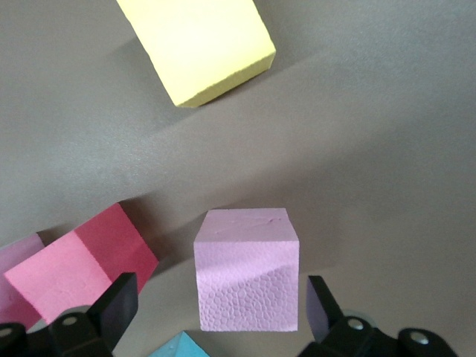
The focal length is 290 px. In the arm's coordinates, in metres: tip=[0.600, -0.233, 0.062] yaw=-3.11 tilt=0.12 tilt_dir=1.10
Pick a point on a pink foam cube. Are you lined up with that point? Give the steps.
Pink foam cube: at (67, 275)
Spot straight below the gripper: (223, 284)
Error right in the image ≈ -0.099 m
Error up in the image ≈ 0.003 m
Image right, in the arm's axes = (cos(yaw), sin(yaw)) = (cos(-3.11), sin(-3.11)) = (-1.000, -0.032)
Image up, in the arm's axes = (-sin(yaw), cos(yaw)) = (0.032, -1.000)
Move = error right × image right + error up × image up = -0.099 × (-1.000, -0.032) + 0.003 × (0.032, -1.000) = (0.099, 0.000) m
Goal = tip + move = (0.600, -0.233) + (0.099, 0.000) = (0.699, -0.233) m
Length of the move = √(0.099² + 0.000²) = 0.099 m
Lined up (within 0.02 m)? 0.099 ≥ 0.02, so no
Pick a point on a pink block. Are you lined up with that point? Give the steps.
Pink block: at (247, 248)
Spot straight below the gripper: (223, 284)
Error right in the image ≈ 0.015 m
Error up in the image ≈ 0.024 m
Image right, in the arm's axes = (cos(yaw), sin(yaw)) = (cos(-3.11), sin(-3.11)) = (-1.000, -0.032)
Image up, in the arm's axes = (-sin(yaw), cos(yaw)) = (0.032, -1.000)
Move = error right × image right + error up × image up = 0.015 × (-1.000, -0.032) + 0.024 × (0.032, -1.000) = (-0.014, -0.024) m
Goal = tip + move = (0.600, -0.233) + (-0.014, -0.024) = (0.586, -0.257) m
Length of the move = √((-0.014)² + (-0.024)²) = 0.028 m
Lined up (within 0.02 m)? 0.028 ≥ 0.02, so no
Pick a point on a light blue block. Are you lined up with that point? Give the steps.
Light blue block: at (181, 346)
Spot straight below the gripper: (223, 284)
Error right in the image ≈ -0.044 m
Error up in the image ≈ -0.088 m
Image right, in the arm's axes = (cos(yaw), sin(yaw)) = (cos(-3.11), sin(-3.11)) = (-1.000, -0.032)
Image up, in the arm's axes = (-sin(yaw), cos(yaw)) = (0.032, -1.000)
Move = error right × image right + error up × image up = -0.044 × (-1.000, -0.032) + (-0.088) × (0.032, -1.000) = (0.041, 0.089) m
Goal = tip + move = (0.600, -0.233) + (0.041, 0.089) = (0.641, -0.144) m
Length of the move = √(0.041² + 0.089²) = 0.098 m
Lined up (within 0.02 m)? 0.098 ≥ 0.02, so no
